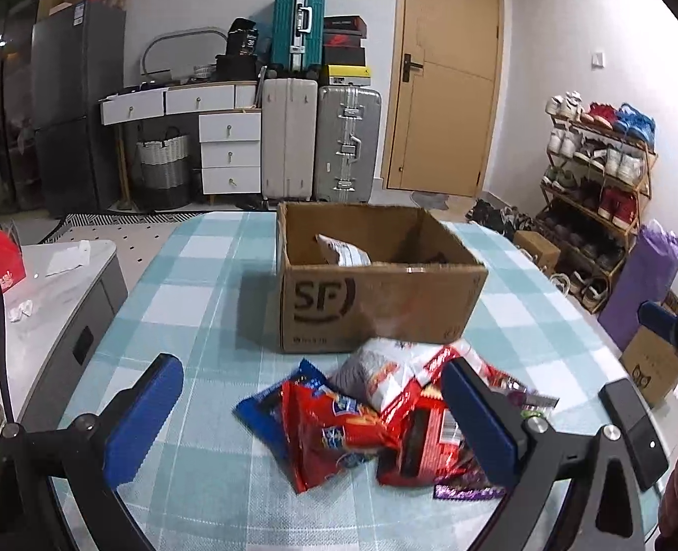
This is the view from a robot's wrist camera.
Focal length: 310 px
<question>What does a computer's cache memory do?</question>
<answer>It keeps frequently used data close at hand so the processor can get it faster.</answer>
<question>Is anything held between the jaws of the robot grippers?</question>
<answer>No, nothing appears to be held between the jaws.</answer>
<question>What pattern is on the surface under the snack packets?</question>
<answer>Pale blue-green and white checks</answer>
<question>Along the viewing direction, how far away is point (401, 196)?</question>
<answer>2.54 meters</answer>
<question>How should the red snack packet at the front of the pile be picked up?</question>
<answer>Gently, without crushing it</answer>
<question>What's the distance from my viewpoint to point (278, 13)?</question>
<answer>1.40 meters</answer>
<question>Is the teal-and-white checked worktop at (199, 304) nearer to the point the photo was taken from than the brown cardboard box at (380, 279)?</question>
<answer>no</answer>
